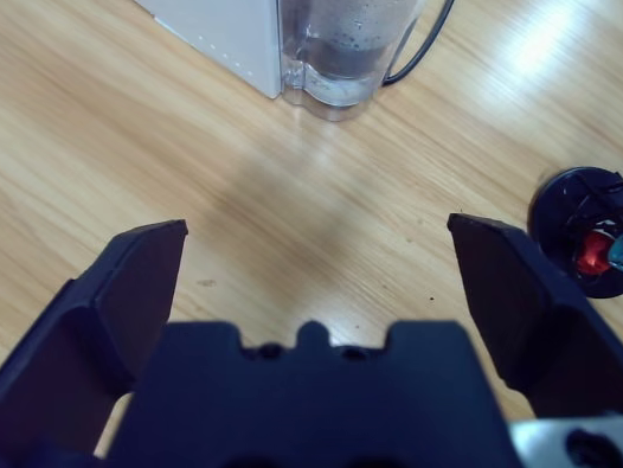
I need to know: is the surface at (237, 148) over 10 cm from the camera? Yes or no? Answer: Yes.
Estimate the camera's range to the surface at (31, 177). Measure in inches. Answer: 10.9 in.
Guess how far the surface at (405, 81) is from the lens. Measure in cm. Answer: 31.1 cm.
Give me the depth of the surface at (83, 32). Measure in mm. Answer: 298 mm.
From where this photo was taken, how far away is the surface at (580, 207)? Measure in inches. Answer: 11.5 in.
